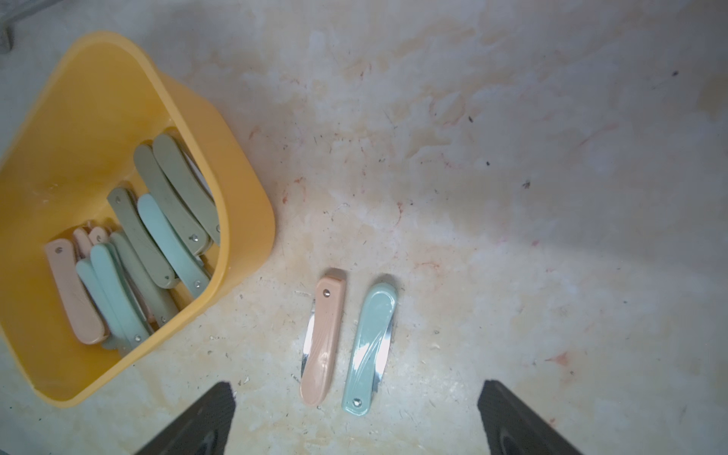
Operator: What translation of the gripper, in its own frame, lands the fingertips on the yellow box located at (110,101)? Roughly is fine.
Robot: Roughly 17 cm to the left, 9 cm up and 13 cm forward.
